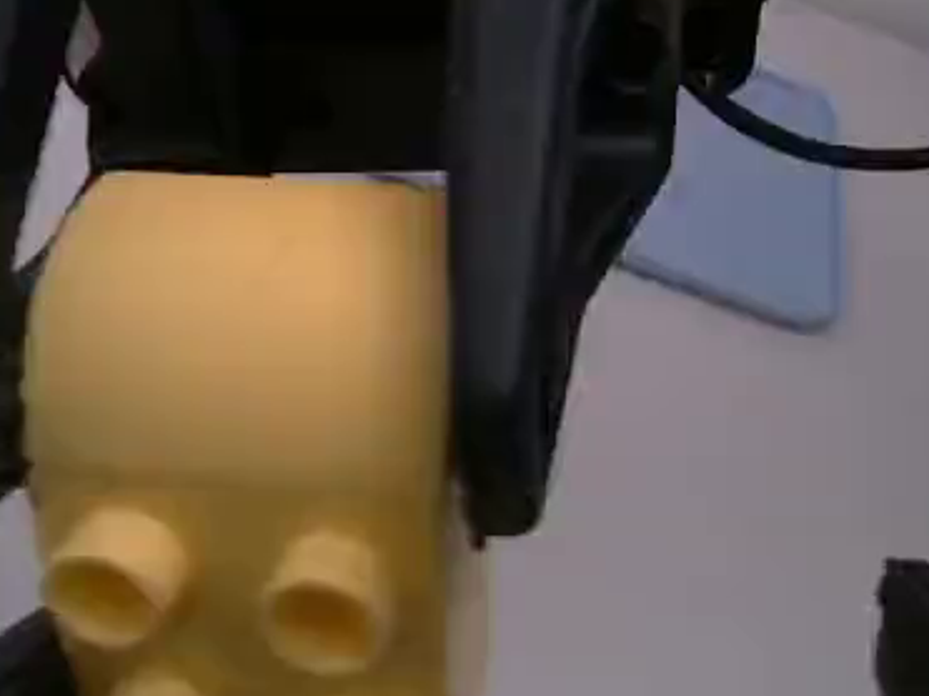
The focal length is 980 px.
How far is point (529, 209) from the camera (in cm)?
6.1
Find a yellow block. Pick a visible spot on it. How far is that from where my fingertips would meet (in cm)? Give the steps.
Where the fingertips would meet: at (512, 619), depth ≈ 9.5 cm
Yellow block: at (261, 587), depth ≈ 6.8 cm
Forward = object depth - fingertip depth = 6.8 - 9.5 = -2.7 cm
Right of the fingertips ≈ -1.8 cm
Down from the fingertips ≈ -1.2 cm
Distance = √(forward² + right² + down²) = √((-2.7)² + (-1.8)² + (-1.2)²) = 3.5 cm
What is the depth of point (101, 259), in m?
0.069
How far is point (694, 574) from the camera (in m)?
0.399
